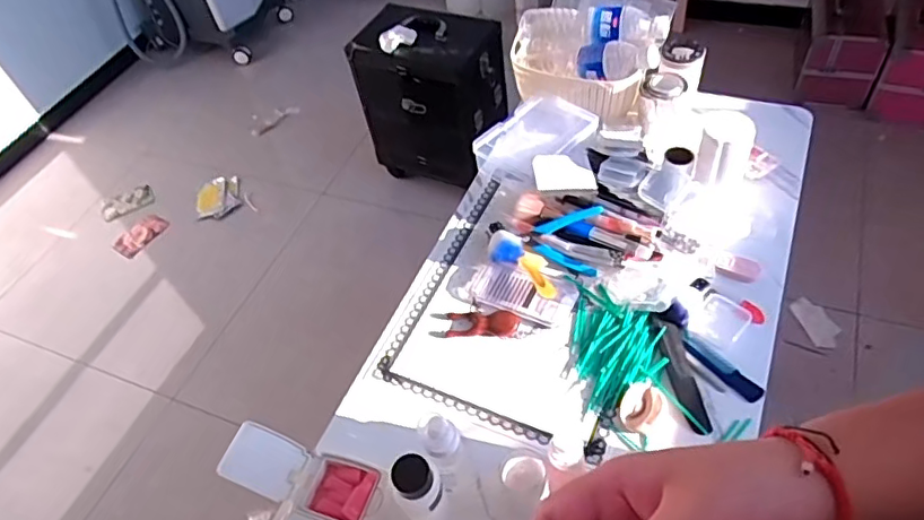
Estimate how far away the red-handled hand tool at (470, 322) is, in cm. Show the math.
Edges: (430, 332), (517, 331)
True size parallel to the image plane ≈ 11.0 cm
Size in pixels = sqrt((517 - 430)^2 + (332 - 331)^2) = 87 px
Focal length ≈ 630 px
Distance = focal length * true size / size in pixels = 630 * 11.0 / 87 = 79.7 cm
